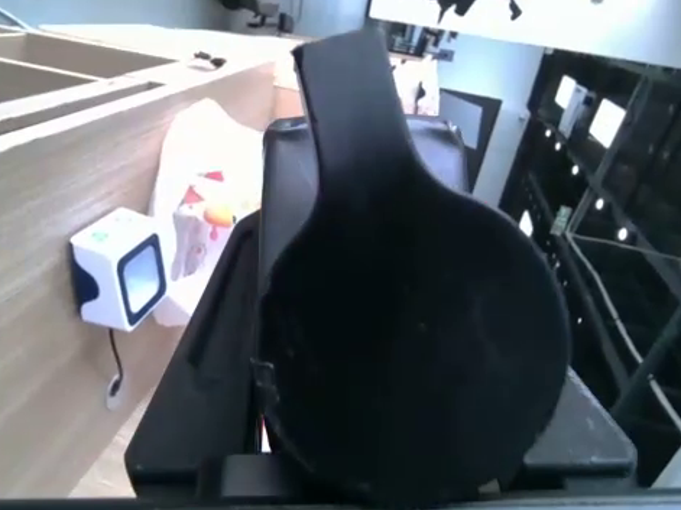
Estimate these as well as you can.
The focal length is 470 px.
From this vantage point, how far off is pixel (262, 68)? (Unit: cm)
Close to 92.2 centimetres.

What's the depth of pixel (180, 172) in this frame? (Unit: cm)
I'd say 56.5 centimetres.

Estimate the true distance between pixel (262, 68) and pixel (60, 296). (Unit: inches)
Estimated: 24.5 inches.

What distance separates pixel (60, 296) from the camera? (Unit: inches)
It's roughly 19.0 inches from the lens.

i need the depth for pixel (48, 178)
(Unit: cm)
It's roughly 42.0 centimetres from the lens.

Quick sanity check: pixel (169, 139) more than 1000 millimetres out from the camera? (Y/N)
N

